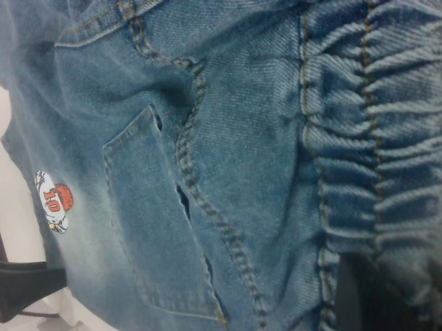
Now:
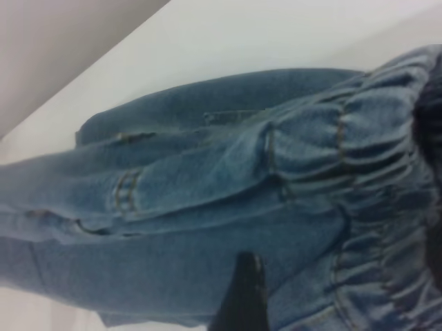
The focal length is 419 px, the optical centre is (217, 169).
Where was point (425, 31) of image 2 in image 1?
out of view
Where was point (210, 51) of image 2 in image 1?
out of view
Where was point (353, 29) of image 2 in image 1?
out of view
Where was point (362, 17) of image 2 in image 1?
out of view
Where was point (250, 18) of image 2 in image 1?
out of view
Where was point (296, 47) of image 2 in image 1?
out of view
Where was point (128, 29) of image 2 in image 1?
out of view
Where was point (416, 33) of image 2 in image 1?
out of view
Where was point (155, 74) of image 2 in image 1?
out of view
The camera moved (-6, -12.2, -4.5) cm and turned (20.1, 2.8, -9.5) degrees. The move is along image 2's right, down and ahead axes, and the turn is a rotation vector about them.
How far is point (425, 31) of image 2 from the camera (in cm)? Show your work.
In image 1: out of view, so can't triangulate
Depth by eye ≈ 23.4 cm
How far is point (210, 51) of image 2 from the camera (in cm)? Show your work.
In image 1: out of view, so can't triangulate
Depth by eye ≈ 38.6 cm
